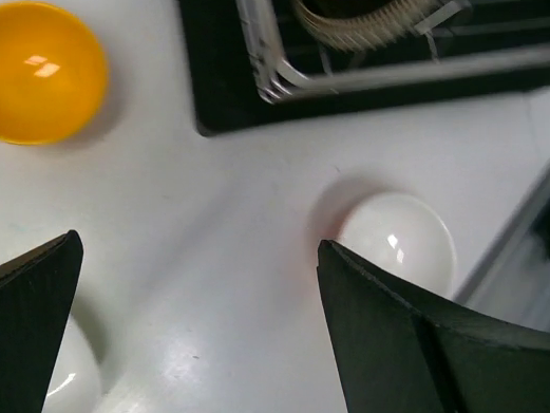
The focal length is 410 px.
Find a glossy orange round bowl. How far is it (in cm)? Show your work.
Position in the image: (30, 71)
Edge pixels: (27, 1), (27, 144)
Apparent size = 144 - 1 = 143 px
True size ≈ 10.9 cm
Depth = focal length · true size / apparent size = 410 · 10.9 / 143 = 31.3 cm
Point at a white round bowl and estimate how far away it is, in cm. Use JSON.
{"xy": [396, 243], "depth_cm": 40.9}
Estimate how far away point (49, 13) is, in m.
0.31
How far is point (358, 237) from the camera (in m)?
0.40
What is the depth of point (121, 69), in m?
0.37
